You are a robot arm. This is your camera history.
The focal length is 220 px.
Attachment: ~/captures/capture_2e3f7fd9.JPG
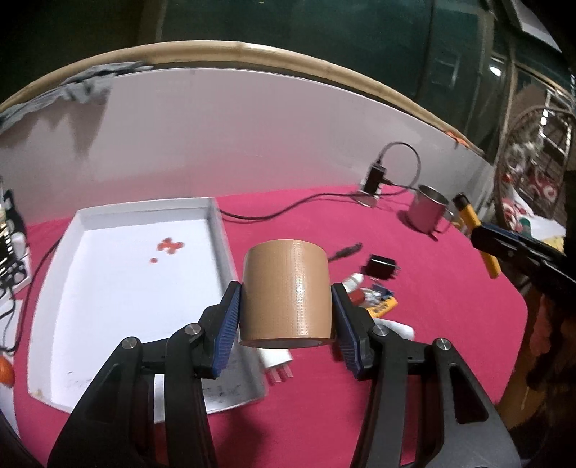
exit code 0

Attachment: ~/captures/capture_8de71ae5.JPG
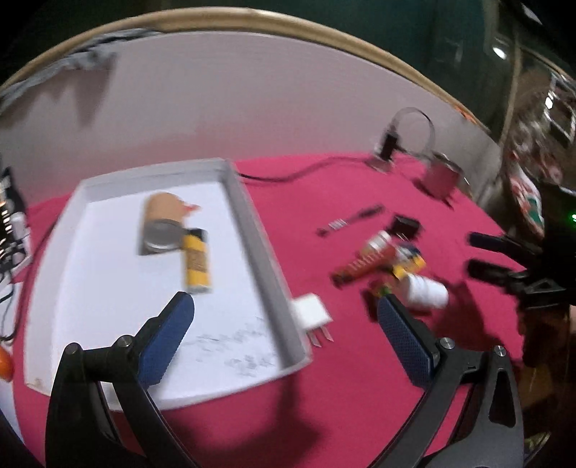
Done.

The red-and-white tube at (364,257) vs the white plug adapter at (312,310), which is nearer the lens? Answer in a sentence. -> The closer one is the white plug adapter.
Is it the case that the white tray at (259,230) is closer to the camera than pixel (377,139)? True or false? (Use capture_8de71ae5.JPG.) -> True.
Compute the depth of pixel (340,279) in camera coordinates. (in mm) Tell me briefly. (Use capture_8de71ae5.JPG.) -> About 227 mm from the camera.
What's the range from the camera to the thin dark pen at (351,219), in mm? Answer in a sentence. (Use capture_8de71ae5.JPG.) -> The depth is 308 mm.
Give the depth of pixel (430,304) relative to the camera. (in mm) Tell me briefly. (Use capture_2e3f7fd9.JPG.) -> Approximately 285 mm.
